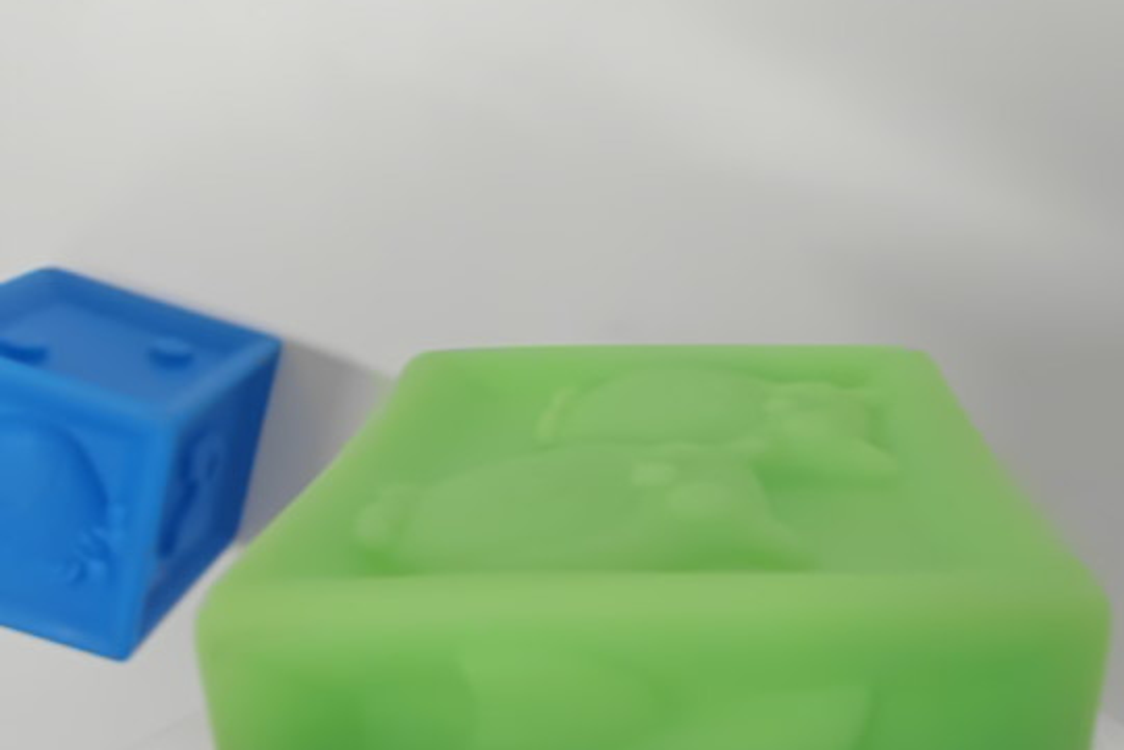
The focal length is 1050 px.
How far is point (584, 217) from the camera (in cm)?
23.3
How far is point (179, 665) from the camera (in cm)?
26.5
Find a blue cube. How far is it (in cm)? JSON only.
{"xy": [131, 393], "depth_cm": 20.0}
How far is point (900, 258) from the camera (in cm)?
23.5
